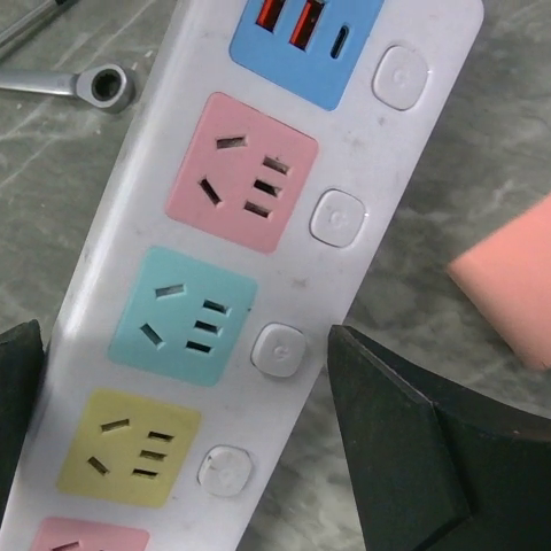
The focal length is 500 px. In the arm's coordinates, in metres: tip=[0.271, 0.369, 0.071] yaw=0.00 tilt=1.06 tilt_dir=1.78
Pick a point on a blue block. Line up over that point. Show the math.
Blue block: at (185, 312)
Spot straight below the gripper: (187, 335)
Gap right in the image ~ 0.006 m
Gap up in the image ~ 0.005 m
Image right, in the arm's axes = (cos(yaw), sin(yaw)) = (cos(0.00), sin(0.00)) = (1.000, 0.000)
Image up, in the arm's axes = (-sin(yaw), cos(yaw)) = (0.000, 1.000)
Move = gap right * image right + gap up * image up = 0.006 * (1.000, 0.000) + 0.005 * (0.000, 1.000) = (0.006, 0.005) m
Target = tip + move = (0.271, 0.369) + (0.006, 0.005) = (0.277, 0.374) m
Distance to move = sqrt(0.006**2 + 0.005**2) = 0.008 m
Already lined up (within 0.02 m)? 0.008 < 0.02, so yes
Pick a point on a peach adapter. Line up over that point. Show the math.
Peach adapter: at (543, 274)
Spot straight below the gripper: (187, 335)
Gap right in the image ~ 0.102 m
Gap up in the image ~ 0.018 m
Image right, in the arm's axes = (cos(yaw), sin(yaw)) = (cos(0.00), sin(0.00)) = (1.000, 0.000)
Image up, in the arm's axes = (-sin(yaw), cos(yaw)) = (0.000, 1.000)
Move = gap right * image right + gap up * image up = 0.102 * (1.000, 0.000) + 0.018 * (0.000, 1.000) = (0.102, 0.018) m
Target = tip + move = (0.271, 0.369) + (0.102, 0.018) = (0.373, 0.387) m
Distance to move = sqrt(0.102**2 + 0.018**2) = 0.104 m
Already lined up (within 0.02 m)? 0.104 >= 0.02, so no
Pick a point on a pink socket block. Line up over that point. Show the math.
Pink socket block: at (249, 157)
Spot straight below the gripper: (187, 335)
Gap right in the image ~ 0.025 m
Gap up in the image ~ 0.045 m
Image right, in the arm's axes = (cos(yaw), sin(yaw)) = (cos(0.00), sin(0.00)) = (1.000, 0.000)
Image up, in the arm's axes = (-sin(yaw), cos(yaw)) = (0.000, 1.000)
Move = gap right * image right + gap up * image up = 0.025 * (1.000, 0.000) + 0.045 * (0.000, 1.000) = (0.025, 0.045) m
Target = tip + move = (0.271, 0.369) + (0.025, 0.045) = (0.296, 0.414) m
Distance to move = sqrt(0.025**2 + 0.045**2) = 0.051 m
Already lined up (within 0.02 m)? 0.051 >= 0.02, so no
